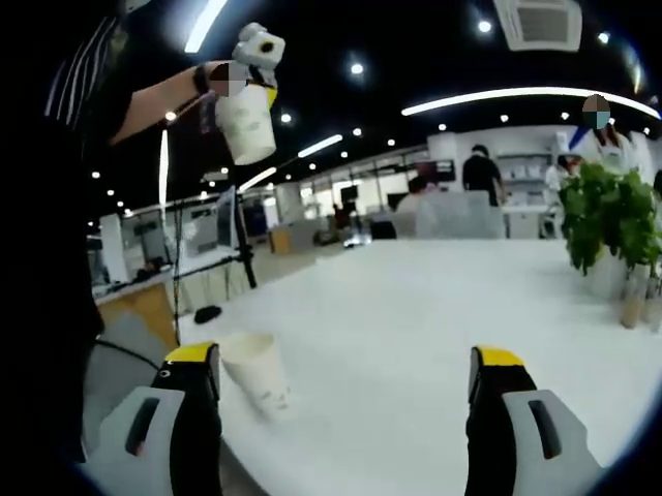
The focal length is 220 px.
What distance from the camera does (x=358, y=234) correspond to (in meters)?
5.679

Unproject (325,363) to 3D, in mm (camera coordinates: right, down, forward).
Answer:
(-27, 183, 328)

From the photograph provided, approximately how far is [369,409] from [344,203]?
16.444ft

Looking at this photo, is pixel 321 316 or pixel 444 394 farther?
pixel 321 316

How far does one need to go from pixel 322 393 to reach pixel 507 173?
205.81 inches

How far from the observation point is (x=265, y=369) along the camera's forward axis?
0.196m

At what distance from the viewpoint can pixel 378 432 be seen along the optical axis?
0.180 meters

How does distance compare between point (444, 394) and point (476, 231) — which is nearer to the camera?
point (444, 394)

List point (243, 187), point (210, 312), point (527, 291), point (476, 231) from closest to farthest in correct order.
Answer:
point (527, 291) < point (210, 312) < point (476, 231) < point (243, 187)

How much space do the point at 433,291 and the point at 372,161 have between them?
18.690 ft

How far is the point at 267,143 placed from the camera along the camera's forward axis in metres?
0.211

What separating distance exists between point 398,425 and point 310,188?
19.823 ft

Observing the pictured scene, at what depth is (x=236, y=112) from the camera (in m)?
0.184

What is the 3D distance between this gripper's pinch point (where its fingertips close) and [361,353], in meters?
0.243

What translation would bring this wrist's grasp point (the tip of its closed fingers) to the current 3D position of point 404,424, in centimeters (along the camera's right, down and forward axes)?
(6.0, 14.0, 5.6)

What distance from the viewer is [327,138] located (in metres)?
4.366

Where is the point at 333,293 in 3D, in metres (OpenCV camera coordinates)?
(-0.024, 0.123, 0.633)

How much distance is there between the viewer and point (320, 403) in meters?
0.239

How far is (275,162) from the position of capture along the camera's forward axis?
208.80 inches

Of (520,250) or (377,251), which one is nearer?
(520,250)

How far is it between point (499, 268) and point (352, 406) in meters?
0.610

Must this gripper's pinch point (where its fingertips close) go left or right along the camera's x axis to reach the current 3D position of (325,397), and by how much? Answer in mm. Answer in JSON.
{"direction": "left", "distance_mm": 34}

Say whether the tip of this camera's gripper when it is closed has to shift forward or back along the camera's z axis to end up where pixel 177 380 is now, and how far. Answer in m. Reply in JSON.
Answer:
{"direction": "back", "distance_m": 0.069}

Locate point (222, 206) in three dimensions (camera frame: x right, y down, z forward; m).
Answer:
(-0.503, -0.193, 0.819)

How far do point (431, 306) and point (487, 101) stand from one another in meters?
4.891

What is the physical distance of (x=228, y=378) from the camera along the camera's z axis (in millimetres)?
293

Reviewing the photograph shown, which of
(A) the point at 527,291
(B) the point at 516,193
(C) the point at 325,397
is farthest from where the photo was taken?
(B) the point at 516,193
